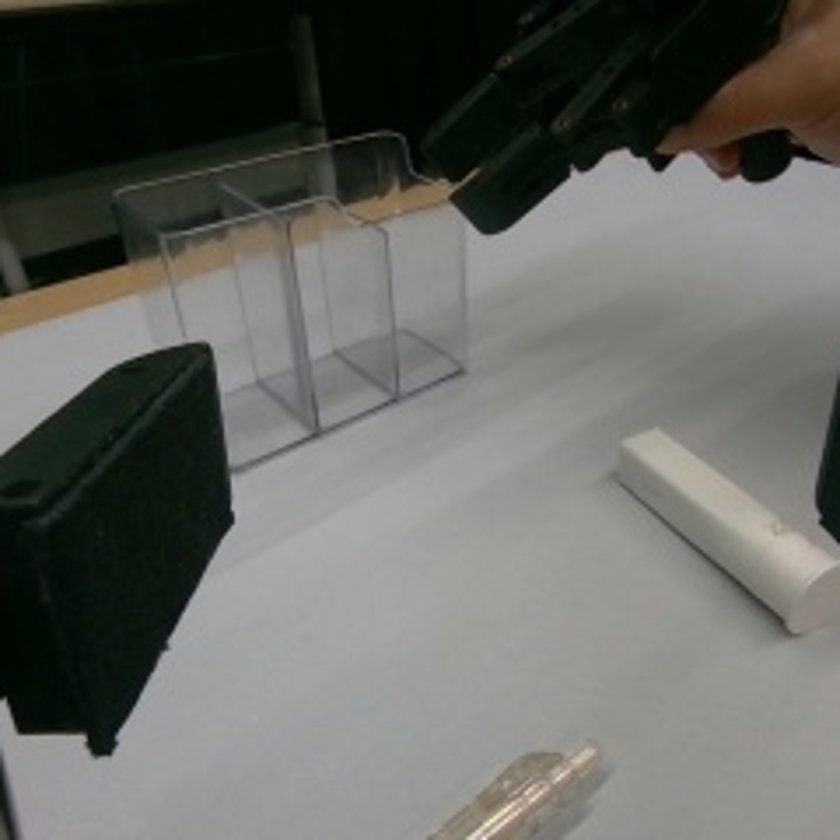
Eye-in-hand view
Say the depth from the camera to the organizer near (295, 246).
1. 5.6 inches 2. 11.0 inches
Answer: 2
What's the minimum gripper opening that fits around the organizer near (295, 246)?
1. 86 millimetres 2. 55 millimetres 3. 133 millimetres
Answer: 3
